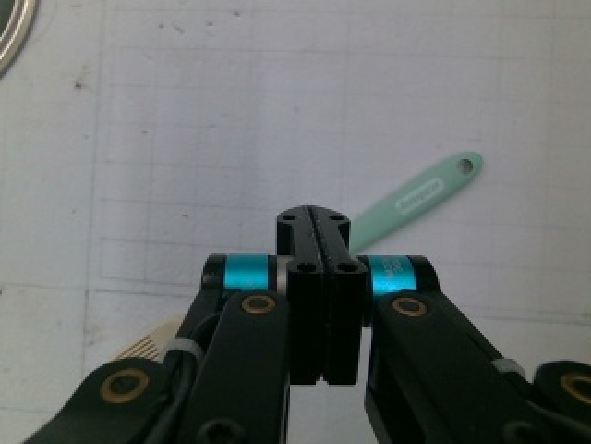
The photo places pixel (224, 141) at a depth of 197 millimetres.
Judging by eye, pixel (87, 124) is 198 millimetres from the camera.
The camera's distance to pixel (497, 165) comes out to 195 millimetres.
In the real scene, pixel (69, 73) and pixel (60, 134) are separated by 32 millimetres, point to point.
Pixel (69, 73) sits 199 millimetres from the camera.
